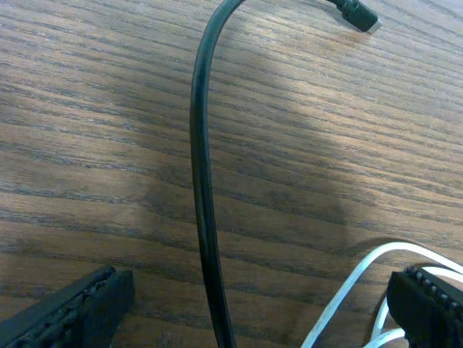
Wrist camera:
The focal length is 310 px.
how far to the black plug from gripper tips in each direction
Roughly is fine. right: 2 in, then up: 3 in, then forward: 5 in
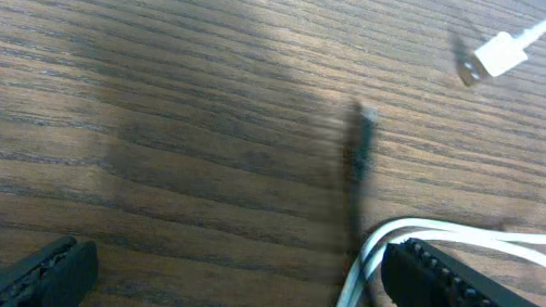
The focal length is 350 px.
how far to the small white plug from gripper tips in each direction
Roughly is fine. right: 5 in, then up: 1 in, then forward: 4 in
